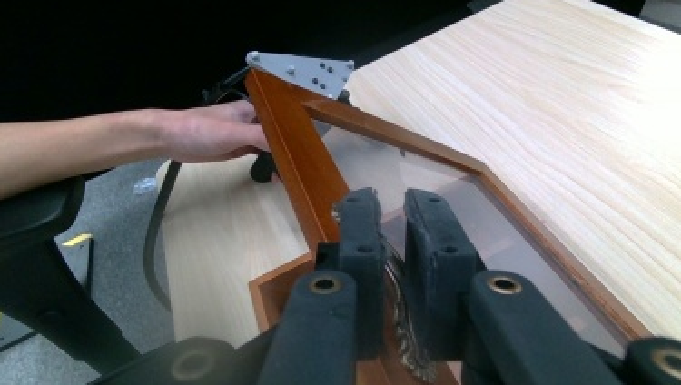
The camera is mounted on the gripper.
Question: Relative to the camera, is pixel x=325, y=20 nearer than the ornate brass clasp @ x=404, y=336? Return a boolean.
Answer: False

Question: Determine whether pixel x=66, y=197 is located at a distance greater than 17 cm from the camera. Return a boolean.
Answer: True

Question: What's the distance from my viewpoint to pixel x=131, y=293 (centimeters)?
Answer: Around 126.6 cm.

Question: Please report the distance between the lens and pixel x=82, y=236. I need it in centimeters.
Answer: Around 149.0 cm.

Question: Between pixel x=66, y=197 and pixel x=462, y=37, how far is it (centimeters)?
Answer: Around 49.0 cm.

